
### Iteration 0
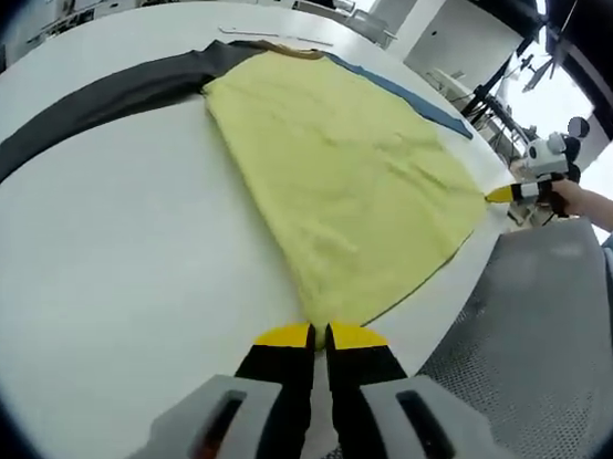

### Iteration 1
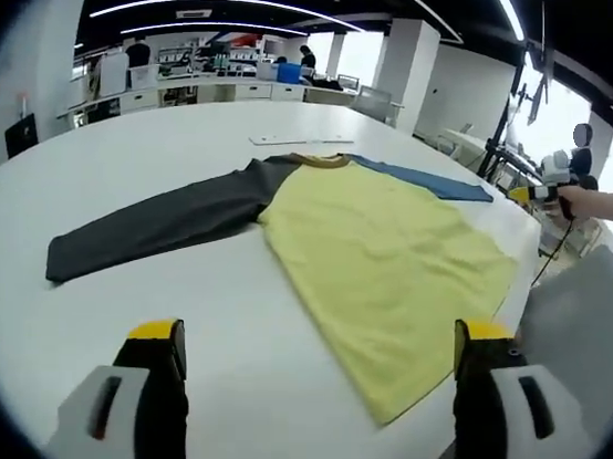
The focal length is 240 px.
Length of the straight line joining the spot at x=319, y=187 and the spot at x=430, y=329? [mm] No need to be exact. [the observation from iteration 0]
About 141 mm
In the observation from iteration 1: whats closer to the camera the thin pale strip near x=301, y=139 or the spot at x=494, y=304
The spot at x=494, y=304
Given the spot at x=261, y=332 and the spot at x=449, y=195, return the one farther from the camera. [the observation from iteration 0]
The spot at x=449, y=195
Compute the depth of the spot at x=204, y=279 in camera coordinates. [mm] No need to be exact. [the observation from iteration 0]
About 118 mm
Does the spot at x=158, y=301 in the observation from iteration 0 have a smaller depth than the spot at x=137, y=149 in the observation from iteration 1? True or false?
True
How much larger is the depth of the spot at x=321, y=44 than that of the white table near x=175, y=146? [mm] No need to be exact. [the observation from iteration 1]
About 4993 mm
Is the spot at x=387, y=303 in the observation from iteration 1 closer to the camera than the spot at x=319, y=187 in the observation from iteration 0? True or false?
False
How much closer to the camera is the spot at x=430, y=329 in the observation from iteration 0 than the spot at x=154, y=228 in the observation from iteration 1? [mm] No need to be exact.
86 mm
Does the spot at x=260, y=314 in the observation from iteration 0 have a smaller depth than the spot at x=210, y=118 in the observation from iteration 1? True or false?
True
